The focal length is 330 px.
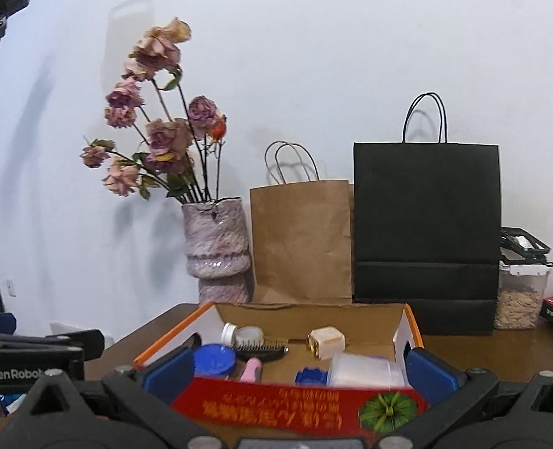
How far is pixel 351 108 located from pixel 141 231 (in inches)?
23.58

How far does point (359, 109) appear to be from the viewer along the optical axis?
1.987 ft

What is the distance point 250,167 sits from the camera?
0.696m

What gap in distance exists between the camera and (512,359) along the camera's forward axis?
1.185 ft

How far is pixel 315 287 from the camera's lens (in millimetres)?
592

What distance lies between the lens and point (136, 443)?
0.048 m

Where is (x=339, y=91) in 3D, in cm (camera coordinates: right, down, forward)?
(12.1, -27.3, 61.5)

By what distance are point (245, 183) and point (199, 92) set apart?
25.6 centimetres

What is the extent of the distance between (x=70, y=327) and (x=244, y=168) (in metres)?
0.913

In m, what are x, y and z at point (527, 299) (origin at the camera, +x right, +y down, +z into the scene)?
(0.443, 0.117, 0.437)

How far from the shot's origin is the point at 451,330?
475 millimetres

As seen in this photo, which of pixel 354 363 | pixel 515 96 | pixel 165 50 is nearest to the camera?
pixel 354 363

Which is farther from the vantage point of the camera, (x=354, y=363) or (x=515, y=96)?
(x=515, y=96)

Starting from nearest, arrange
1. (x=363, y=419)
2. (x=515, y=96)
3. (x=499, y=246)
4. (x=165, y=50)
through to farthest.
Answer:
(x=363, y=419) < (x=165, y=50) < (x=499, y=246) < (x=515, y=96)

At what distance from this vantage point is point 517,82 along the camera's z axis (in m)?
0.484

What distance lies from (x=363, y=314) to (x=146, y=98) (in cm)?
73.4

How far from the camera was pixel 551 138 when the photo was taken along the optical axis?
1.552 ft

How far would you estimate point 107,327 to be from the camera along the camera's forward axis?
0.927 m

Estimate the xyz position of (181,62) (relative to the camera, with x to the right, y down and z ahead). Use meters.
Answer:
(-0.241, -0.413, 0.723)

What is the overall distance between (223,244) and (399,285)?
1.076 ft

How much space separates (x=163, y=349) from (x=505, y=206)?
65.0 centimetres

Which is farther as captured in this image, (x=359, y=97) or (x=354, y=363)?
(x=359, y=97)
